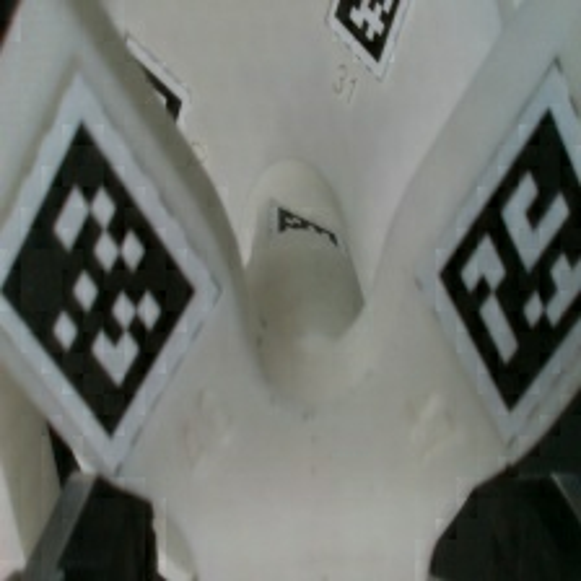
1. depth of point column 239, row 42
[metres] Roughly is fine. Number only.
0.16
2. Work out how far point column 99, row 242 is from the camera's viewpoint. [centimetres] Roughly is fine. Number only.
6
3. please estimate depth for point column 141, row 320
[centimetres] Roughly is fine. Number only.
6
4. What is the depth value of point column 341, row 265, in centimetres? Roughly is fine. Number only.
11
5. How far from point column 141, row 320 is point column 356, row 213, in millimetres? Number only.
120
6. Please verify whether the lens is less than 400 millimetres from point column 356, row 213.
yes
